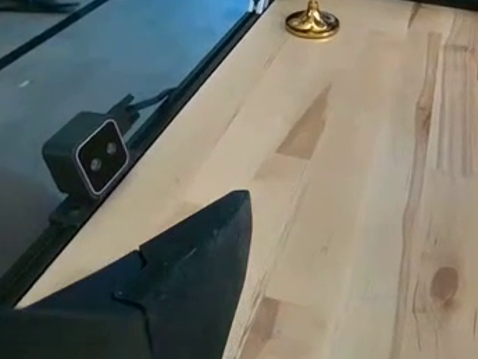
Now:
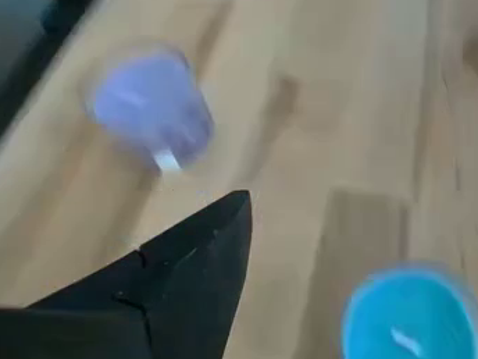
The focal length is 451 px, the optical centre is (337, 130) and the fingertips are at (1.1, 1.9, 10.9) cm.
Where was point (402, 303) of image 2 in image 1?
out of view
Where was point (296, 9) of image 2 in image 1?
[285, 228]
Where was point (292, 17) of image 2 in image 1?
[280, 236]
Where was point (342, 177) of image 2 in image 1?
out of view
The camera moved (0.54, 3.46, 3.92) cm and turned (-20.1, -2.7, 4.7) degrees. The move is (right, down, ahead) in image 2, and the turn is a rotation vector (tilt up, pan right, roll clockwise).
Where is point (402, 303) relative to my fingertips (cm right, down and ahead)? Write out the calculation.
In image 1: out of view, so can't triangulate
Estimated depth ~ 16.1 cm
Right of the camera = (x - centre x) * depth / focal length = (402 - 337) * 16.1 / 451 = 2.3 cm
Down from the camera = (y - centre y) * depth / focal length = (303 - 130) * 16.1 / 451 = 6.2 cm
Offset = (right, down, depth) - fingertips = (2.3, 6.2, 16.1) - (1.1, 1.9, 10.9) = (1.2, 4.3, 5.2) cm
Between the fingers? no
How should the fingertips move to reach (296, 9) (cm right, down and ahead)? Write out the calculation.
In image 1: (285, 228)
Lens distortion: small
Corrected for the turn = (285, 228) rotated by (20.1, 2.7, -4.7) degrees = (309, 71)
Parallax in y = 71 - 9 = 62 px
Pixels from centre = 71 - 130 = -59 px
Depth = (focal length * move down - pixels from centre * move ahead) / parallax = (451 * 3.46 - (-59) * 3.92) / 62 = (1560.46 - (-231.28)) / 62 = 1791.74 / 62 = 28.9 cm
Right of the camera = (x - centre x) * depth / focal length = (296 - 337) * 28.9 / 451 = -2.6 cm
Down from the camera = (y - centre y) * depth / focal length = (9 - 130) * 28.9 / 451 = -7.8 cm
Offset = (right, down, depth) - fingertips = (-2.6, -7.8, 28.9) - (1.1, 1.9, 10.9) = (-3.7, -9.7, 18.0) cm
Between the fingers? no
